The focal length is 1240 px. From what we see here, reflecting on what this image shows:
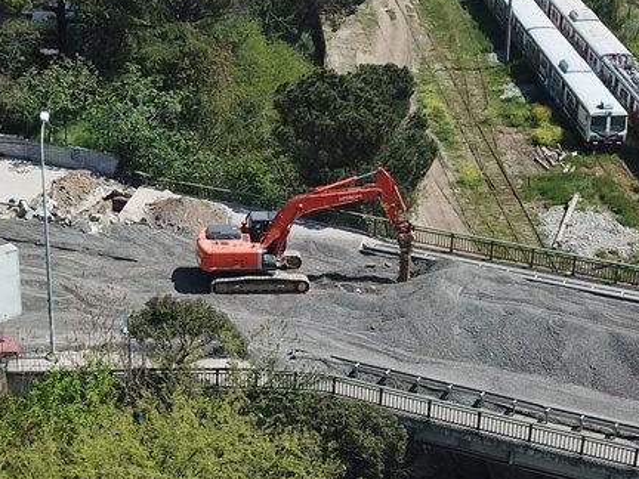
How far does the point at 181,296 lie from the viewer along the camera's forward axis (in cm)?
4601

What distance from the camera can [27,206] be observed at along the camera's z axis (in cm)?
5213

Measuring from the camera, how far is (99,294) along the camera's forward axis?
46106mm

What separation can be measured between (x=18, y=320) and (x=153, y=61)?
20.9m

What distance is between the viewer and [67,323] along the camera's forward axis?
44.2 metres

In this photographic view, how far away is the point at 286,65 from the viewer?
70.9m

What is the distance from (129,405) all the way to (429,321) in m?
11.8

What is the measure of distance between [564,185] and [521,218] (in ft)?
13.3

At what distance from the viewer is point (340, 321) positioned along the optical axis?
44.6 meters

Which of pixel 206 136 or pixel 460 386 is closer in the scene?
pixel 460 386

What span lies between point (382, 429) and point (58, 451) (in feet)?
32.5

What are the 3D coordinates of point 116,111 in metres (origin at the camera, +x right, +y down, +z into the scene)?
(-9.43, -5.94, 57.24)

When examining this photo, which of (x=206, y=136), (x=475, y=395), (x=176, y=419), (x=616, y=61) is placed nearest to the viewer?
(x=176, y=419)

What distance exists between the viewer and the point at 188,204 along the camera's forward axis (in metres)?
52.1

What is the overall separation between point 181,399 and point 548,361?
1397 centimetres

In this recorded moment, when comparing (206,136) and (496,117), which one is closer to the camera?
(206,136)

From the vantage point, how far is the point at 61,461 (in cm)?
3225

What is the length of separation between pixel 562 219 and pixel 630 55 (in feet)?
54.4

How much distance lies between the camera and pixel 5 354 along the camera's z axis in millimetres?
40506

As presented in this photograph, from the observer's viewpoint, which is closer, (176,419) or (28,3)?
(176,419)

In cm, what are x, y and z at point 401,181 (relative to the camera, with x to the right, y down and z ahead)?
(366, -260, 5549)

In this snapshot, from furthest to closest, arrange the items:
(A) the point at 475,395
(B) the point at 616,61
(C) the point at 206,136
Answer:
(B) the point at 616,61 > (C) the point at 206,136 > (A) the point at 475,395

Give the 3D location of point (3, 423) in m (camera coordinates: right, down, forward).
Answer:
(-9.04, 5.28, 35.17)
